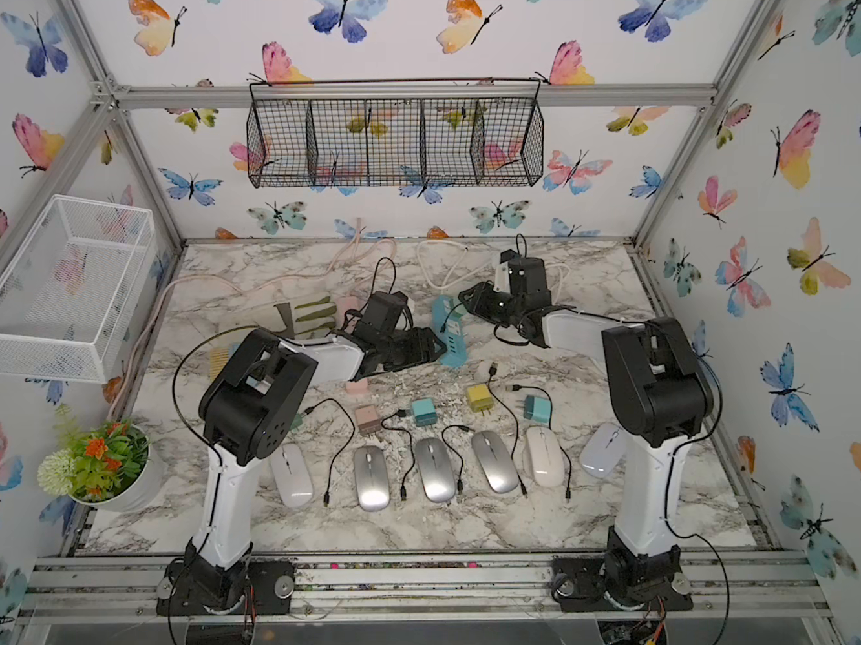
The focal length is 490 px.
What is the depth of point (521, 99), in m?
0.94
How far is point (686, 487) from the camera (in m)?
0.86
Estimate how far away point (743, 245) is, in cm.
91.8
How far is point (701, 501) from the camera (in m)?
0.84
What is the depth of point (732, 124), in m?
0.95
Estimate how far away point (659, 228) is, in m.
1.21
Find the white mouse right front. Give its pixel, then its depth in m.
(545, 456), 0.860 m
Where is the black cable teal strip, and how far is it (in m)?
(562, 449), 0.891 m
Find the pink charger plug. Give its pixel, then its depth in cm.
(369, 417), 91.6 cm
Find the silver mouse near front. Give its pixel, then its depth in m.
(372, 483), 0.836 m
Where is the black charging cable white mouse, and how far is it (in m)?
(308, 410), 0.941 m
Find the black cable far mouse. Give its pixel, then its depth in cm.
(492, 370), 99.9 cm
